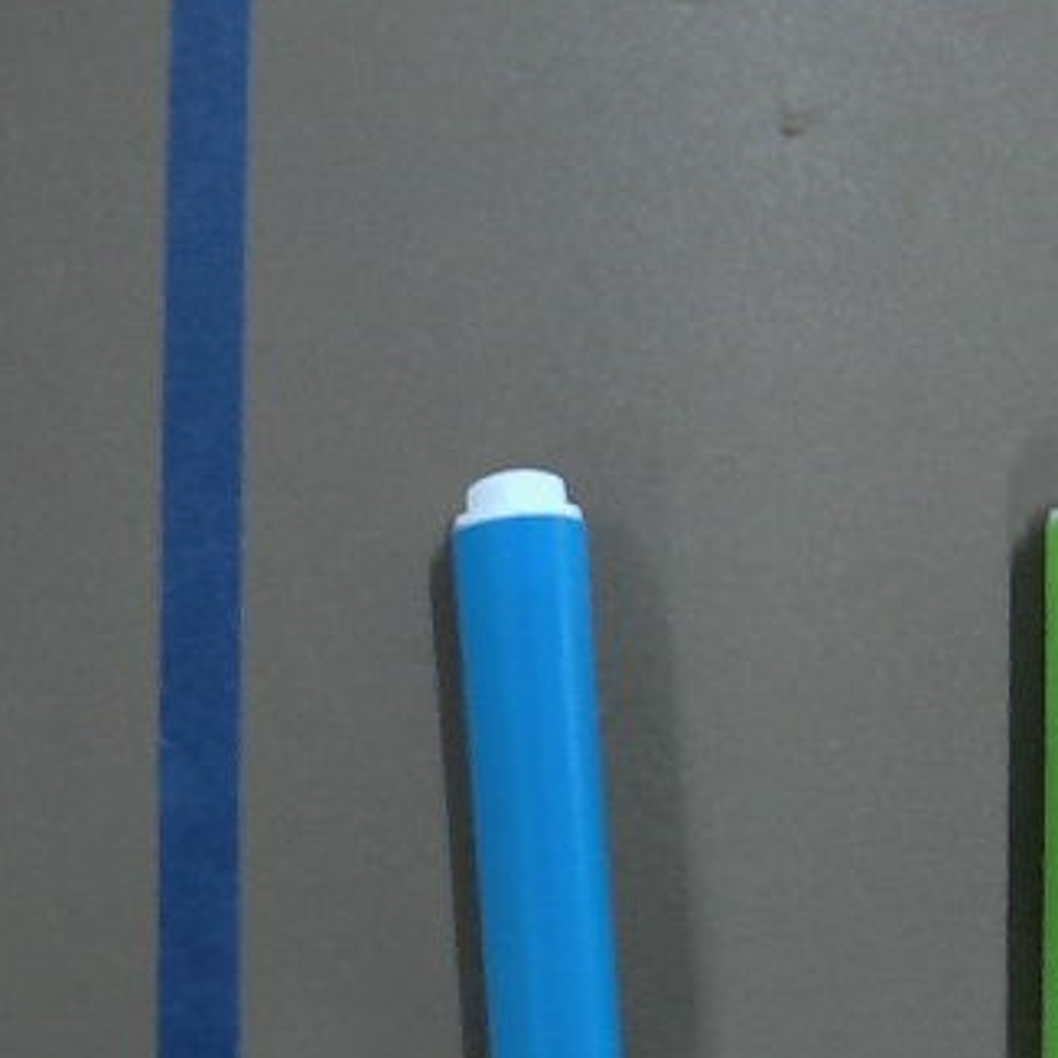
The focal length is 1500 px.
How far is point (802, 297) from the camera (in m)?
0.191
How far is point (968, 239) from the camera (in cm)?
19.2
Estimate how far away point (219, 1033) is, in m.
0.185
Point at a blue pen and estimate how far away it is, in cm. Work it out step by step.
Pixel: (522, 564)
Edges: (485, 988), (615, 979)
Apparent size = √((615 - 485)² + (988 - 979)²) = 130 px
Actual size ≈ 1.5 cm
Distance from the camera = focal length · actual size / apparent size = 1500 · 1.5 / 130 = 17.3 cm
